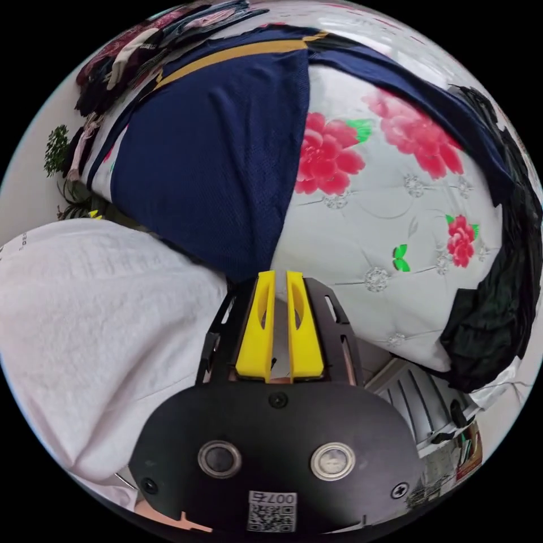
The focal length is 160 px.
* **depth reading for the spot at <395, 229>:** 161 mm
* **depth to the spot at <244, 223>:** 204 mm
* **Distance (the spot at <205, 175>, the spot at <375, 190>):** 242 mm
